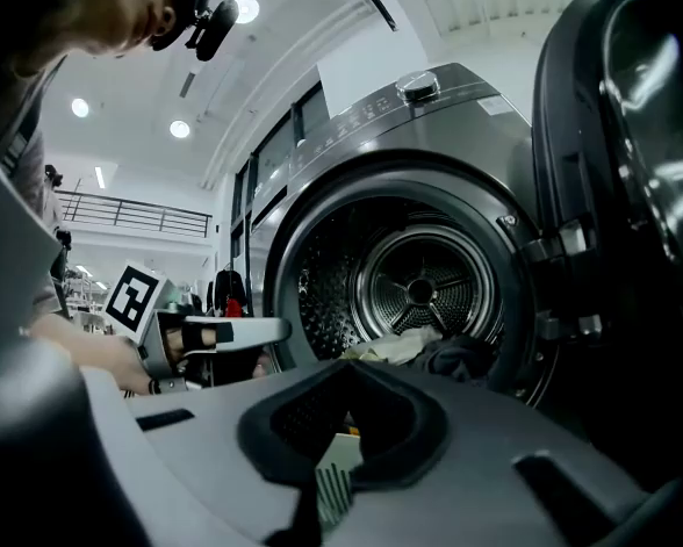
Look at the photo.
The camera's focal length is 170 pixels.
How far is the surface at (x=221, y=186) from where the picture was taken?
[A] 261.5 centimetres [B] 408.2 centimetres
[B]
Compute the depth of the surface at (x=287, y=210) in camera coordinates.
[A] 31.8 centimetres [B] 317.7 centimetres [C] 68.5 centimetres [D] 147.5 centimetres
[A]
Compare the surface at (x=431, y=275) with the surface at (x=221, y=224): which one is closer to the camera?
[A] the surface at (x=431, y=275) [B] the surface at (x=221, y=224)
[A]
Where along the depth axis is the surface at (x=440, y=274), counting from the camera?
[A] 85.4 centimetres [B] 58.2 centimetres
[B]
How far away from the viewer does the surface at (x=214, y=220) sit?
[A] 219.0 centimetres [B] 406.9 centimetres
[B]
